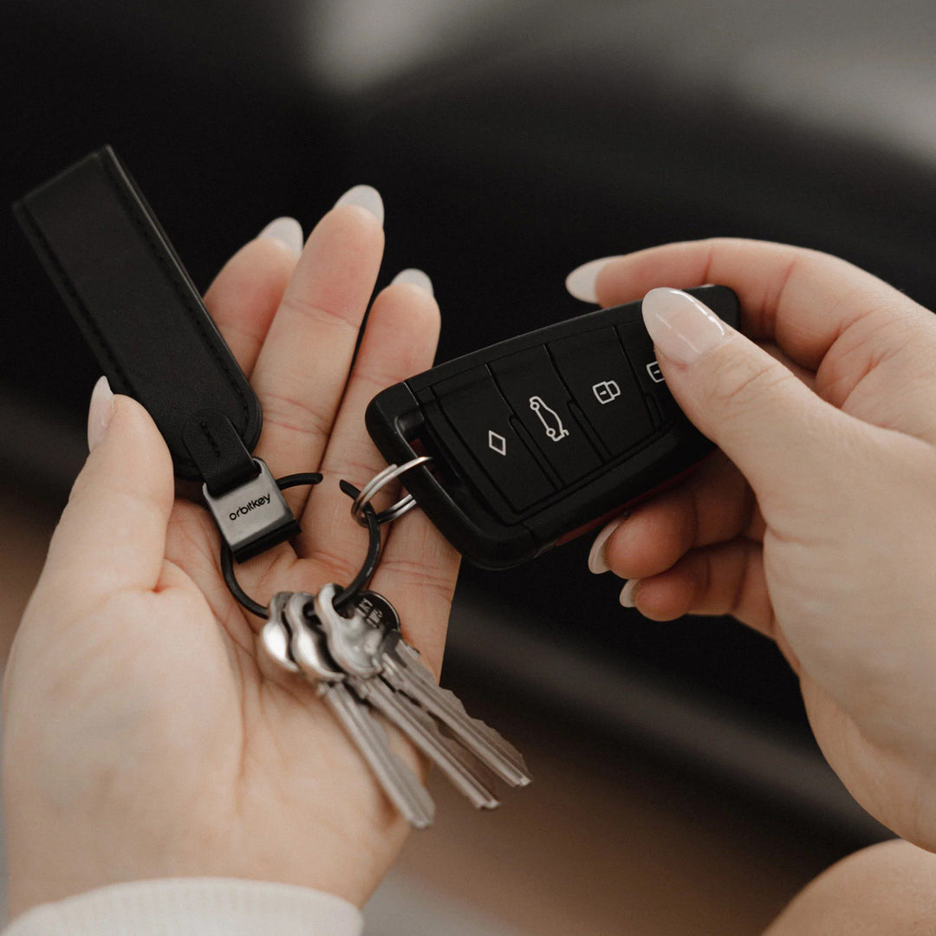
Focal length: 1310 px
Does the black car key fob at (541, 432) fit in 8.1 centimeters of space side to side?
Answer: yes
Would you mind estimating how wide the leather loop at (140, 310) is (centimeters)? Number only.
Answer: 2.6
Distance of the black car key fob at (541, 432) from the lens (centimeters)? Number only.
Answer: 26.9
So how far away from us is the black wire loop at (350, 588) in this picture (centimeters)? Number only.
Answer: 25.5
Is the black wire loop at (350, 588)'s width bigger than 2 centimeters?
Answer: yes
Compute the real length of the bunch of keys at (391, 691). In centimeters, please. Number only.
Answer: 5.7
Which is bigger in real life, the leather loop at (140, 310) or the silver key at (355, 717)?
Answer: leather loop
